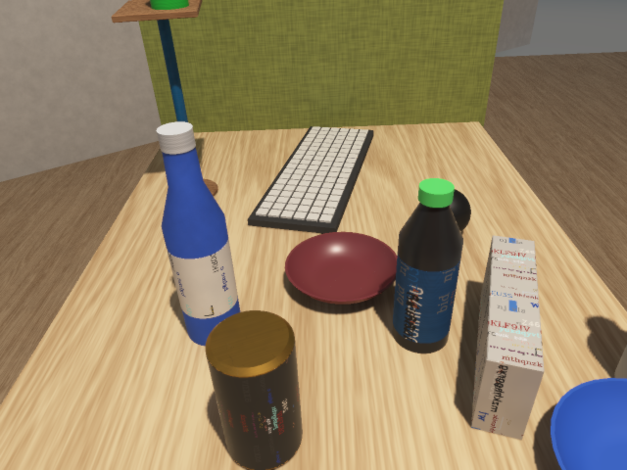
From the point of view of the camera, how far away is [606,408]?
42.2 cm

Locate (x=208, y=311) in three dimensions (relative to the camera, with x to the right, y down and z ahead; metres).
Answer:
(-0.106, 0.077, 0.496)

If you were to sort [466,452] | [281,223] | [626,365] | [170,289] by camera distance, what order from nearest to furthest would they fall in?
[466,452], [626,365], [170,289], [281,223]

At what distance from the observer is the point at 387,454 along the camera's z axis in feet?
1.353

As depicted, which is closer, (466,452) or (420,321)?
(466,452)

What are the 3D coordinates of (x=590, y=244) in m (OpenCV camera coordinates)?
(1.218, 0.041, 2.175)

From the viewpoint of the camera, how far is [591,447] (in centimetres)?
40.6

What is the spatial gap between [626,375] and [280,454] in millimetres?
318

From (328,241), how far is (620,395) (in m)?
0.351

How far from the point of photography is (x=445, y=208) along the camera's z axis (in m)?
0.428

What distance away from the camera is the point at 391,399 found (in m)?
0.459

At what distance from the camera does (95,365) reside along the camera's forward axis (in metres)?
0.506

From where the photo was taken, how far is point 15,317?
1918 mm

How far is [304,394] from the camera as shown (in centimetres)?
46.7

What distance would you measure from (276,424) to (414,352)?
0.611ft

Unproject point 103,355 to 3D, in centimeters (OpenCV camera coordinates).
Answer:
(-22.0, 12.7, 51.7)

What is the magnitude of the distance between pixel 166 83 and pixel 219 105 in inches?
4.34

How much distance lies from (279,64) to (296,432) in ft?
2.421

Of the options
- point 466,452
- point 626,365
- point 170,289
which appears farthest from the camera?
point 170,289

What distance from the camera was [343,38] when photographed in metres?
0.926

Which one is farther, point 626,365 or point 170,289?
point 170,289

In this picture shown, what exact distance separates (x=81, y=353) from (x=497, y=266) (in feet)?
1.425
